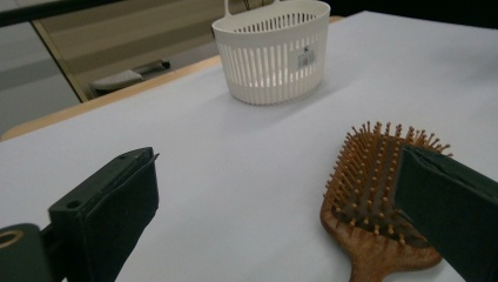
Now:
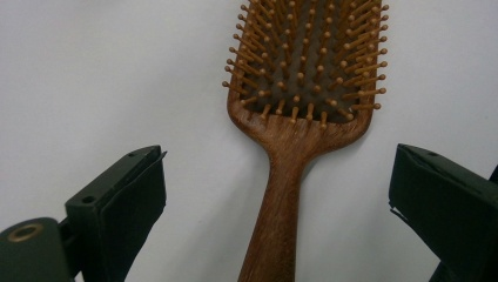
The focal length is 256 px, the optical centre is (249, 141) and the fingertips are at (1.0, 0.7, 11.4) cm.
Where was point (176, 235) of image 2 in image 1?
out of view
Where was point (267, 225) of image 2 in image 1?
out of view
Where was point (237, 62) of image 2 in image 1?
[333, 183]
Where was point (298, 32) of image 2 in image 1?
[384, 172]
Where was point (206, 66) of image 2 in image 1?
[303, 185]
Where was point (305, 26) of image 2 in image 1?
[389, 169]
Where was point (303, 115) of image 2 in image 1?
[383, 233]
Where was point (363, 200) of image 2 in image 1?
out of view
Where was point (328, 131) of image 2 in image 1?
[405, 250]
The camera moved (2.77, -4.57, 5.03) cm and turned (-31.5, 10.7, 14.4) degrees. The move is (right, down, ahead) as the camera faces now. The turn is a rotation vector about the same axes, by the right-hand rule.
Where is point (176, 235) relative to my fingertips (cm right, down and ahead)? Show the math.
In image 1: out of view, so can't triangulate
Depth ≈ 14.5 cm
Right of the camera = (x − centre x) × depth / focal length = (176 − 249) × 14.5 / 256 = -4.1 cm
Down from the camera = (y − centre y) × depth / focal length = (235 − 141) × 14.5 / 256 = 5.3 cm
Offset = (right, down, depth) − fingertips = (-4.1, 5.3, 14.5) − (1.0, 0.7, 11.4) = (-5.1, 4.6, 3.1) cm
Between the fingers? no
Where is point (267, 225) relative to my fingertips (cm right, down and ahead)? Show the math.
In image 1: out of view, so can't triangulate
Depth ≈ 12.5 cm
Right of the camera = (x − centre x) × depth / focal length = (267 − 249) × 12.5 / 256 = 0.9 cm
Down from the camera = (y − centre y) × depth / focal length = (225 − 141) × 12.5 / 256 = 4.1 cm
Offset = (right, down, depth) − fingertips = (0.9, 4.1, 12.5) − (1.0, 0.7, 11.4) = (-0.1, 3.4, 1.1) cm
Between the fingers? no
